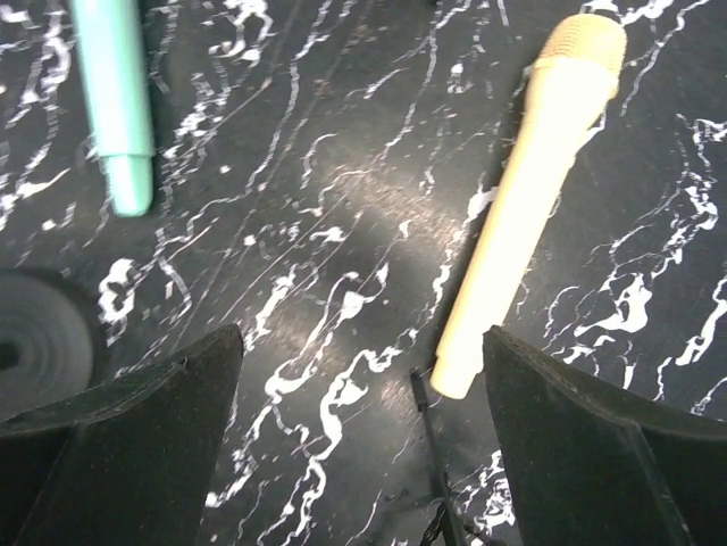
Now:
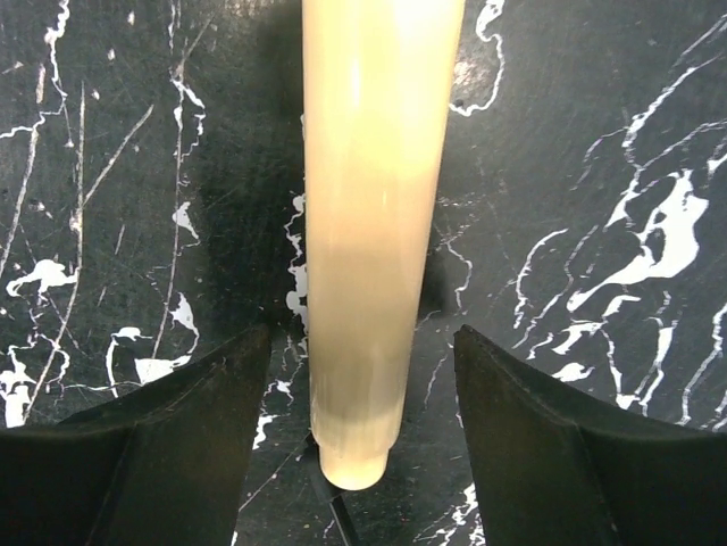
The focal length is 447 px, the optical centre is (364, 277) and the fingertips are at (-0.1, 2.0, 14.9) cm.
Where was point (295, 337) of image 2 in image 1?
[431, 304]
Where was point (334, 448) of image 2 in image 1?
[449, 359]
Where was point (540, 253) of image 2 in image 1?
[563, 295]
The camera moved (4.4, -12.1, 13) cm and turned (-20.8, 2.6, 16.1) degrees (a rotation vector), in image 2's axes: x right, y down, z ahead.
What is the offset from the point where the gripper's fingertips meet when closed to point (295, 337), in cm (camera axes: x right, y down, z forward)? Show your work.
In image 1: (431, 304)
Lens distortion: small
With the camera's turn undone = (431, 304) rotated by (20.8, -2.6, -16.1) degrees = (395, 122)
Parallax in y = 122 - 337 = -215 px
Pixels from centre = 122 - 277 = -155 px
Depth = (focal length * move down - pixels from centre * move ahead) / parallax = (447 * (-12.1) - (-155) * 13) / (-215) = (-5408.7 - (-2015)) / (-215) = -3393.7 / (-215) = 15.8 cm
Right of the camera = (x - centre x) * depth / focal length = (295 - 364) * 15.8 / 447 = -2.4 cm
Down from the camera = (y - centre y) * depth / focal length = (337 - 277) * 15.8 / 447 = 2.1 cm
From the fingertips = (right, down, depth) - fingertips = (-2.4, 2.1, 15.8) - (-0.1, 2.0, 14.9) = (-2.3, 0.1, 0.9) cm
Would the fingertips close on that exact spot? maybe
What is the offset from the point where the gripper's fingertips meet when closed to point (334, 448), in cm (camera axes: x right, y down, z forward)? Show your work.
In image 1: (449, 359)
Lens distortion: small
With the camera's turn undone = (449, 359) rotated by (20.8, -2.6, -16.1) degrees = (425, 173)
Parallax in y = 173 - 448 = -275 px
Pixels from centre = 173 - 277 = -104 px
Depth = (focal length * move down - pixels from centre * move ahead) / parallax = (447 * (-12.1) - (-104) * 13) / (-275) = (-5408.7 - (-1352)) / (-275) = -4056.7 / (-275) = 14.8 cm
Right of the camera = (x - centre x) * depth / focal length = (334 - 364) * 14.8 / 447 = -1.0 cm
Down from the camera = (y - centre y) * depth / focal length = (448 - 277) * 14.8 / 447 = 5.7 cm
From the fingertips = (right, down, depth) - fingertips = (-1.0, 5.7, 14.8) - (-0.1, 2.0, 14.9) = (-0.9, 3.7, -0.1) cm
Would the fingertips close on that exact spot? no
